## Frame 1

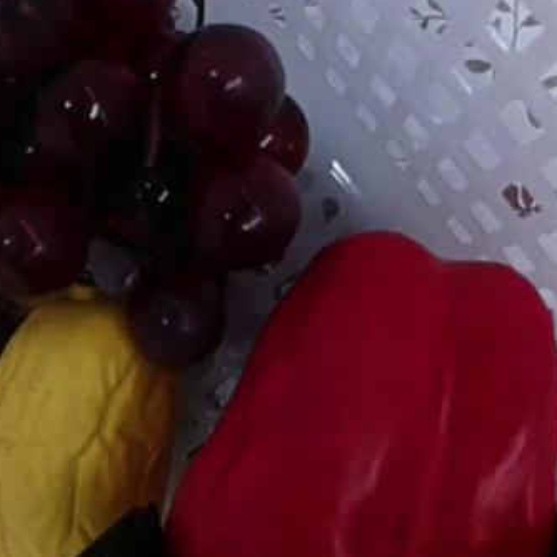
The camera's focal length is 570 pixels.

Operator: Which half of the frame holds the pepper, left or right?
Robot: Right.
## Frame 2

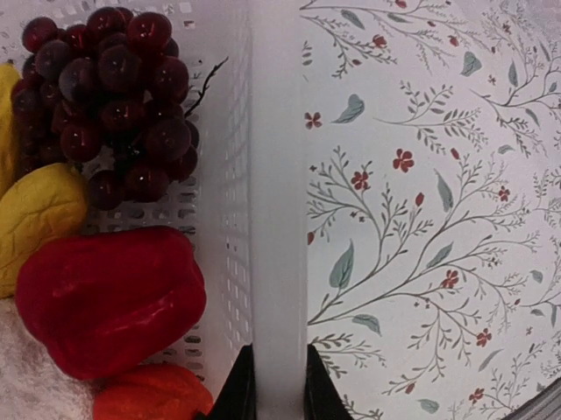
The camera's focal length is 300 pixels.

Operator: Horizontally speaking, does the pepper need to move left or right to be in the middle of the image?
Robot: Right.
